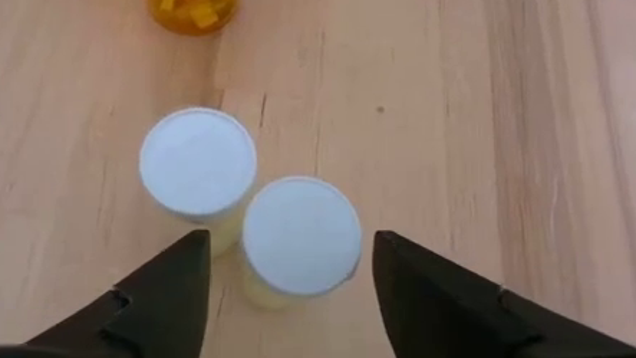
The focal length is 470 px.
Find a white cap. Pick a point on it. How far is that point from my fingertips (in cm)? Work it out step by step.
Where the fingertips would meet: at (299, 247), depth: about 10.9 cm
White cap: at (303, 230), depth: about 10.0 cm
Ahead = object depth - fingertip depth = 10.0 - 10.9 = -0.9 cm
Right of the fingertips: about 0.0 cm
Down from the fingertips: about -0.5 cm
Straight-line distance = sqrt(ahead^2 + right^2 + down^2) = sqrt((-0.9)^2 + 0.0^2 + (-0.5)^2) = 1.0 cm
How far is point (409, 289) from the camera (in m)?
0.086
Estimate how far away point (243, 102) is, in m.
0.181
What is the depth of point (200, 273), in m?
0.088
